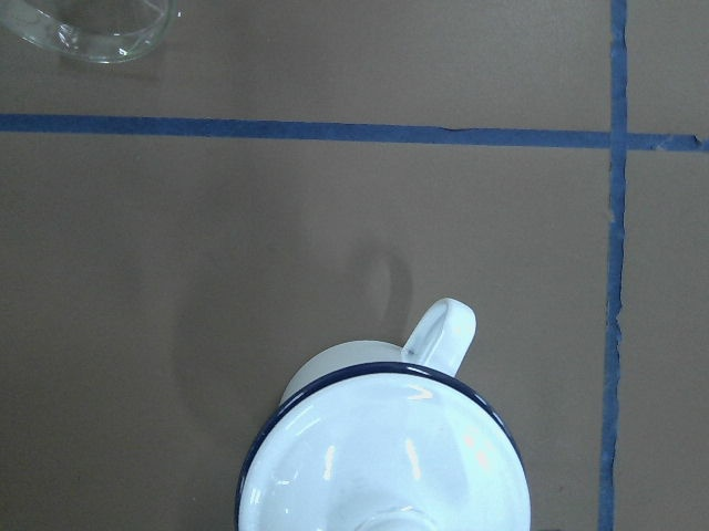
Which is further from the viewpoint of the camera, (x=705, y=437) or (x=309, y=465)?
(x=705, y=437)

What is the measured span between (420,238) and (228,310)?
11.4cm

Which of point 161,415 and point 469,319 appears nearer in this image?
point 469,319

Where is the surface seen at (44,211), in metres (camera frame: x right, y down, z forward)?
(-0.167, -0.031, 0.276)

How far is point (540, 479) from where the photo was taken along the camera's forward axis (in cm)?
29.6

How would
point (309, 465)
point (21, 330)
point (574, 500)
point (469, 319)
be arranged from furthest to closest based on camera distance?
point (574, 500) → point (21, 330) → point (469, 319) → point (309, 465)

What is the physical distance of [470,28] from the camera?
28.9 cm

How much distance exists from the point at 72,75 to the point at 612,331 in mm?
332

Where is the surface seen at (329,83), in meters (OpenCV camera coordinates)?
(-0.014, -0.102, 0.285)

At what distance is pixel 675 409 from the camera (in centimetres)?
30.0

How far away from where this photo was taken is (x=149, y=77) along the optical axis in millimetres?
278

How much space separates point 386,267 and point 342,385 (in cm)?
11.2

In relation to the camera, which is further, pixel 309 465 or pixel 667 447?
pixel 667 447

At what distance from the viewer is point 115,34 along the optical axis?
27.6 centimetres

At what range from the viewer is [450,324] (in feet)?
0.747

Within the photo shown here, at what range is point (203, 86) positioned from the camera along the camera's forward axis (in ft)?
0.920

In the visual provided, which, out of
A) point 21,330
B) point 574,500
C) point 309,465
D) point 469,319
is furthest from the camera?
point 574,500

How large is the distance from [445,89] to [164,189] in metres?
0.165

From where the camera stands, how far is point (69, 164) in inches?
10.89

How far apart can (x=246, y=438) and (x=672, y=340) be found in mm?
251

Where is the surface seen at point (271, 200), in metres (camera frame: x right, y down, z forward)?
(-0.046, -0.037, 0.284)

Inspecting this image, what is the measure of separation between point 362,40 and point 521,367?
205 millimetres

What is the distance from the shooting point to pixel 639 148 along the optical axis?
0.296 meters
